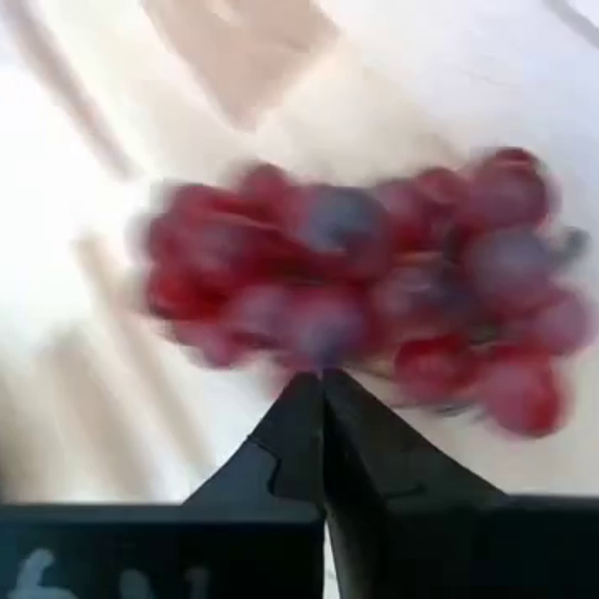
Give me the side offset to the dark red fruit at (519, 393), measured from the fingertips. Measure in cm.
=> 3.8 cm to the right
